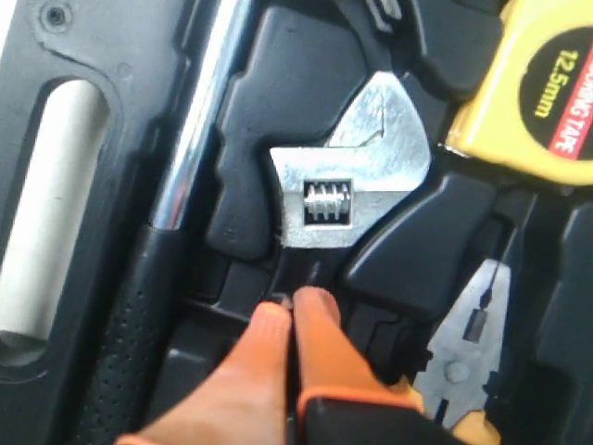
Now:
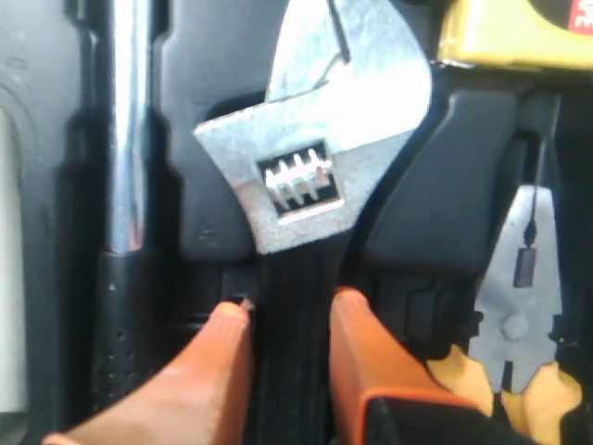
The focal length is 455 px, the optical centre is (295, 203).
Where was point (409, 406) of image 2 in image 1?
on the gripper
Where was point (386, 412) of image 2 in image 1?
on the gripper
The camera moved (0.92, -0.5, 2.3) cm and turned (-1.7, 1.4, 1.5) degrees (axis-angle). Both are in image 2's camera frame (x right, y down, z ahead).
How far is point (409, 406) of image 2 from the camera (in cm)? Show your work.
In image 1: it moves with the camera, so can't triangulate
Depth by eye ≈ 6.9 cm
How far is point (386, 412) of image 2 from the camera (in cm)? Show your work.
In image 1: it moves with the camera, so can't triangulate
Depth by eye ≈ 6.7 cm
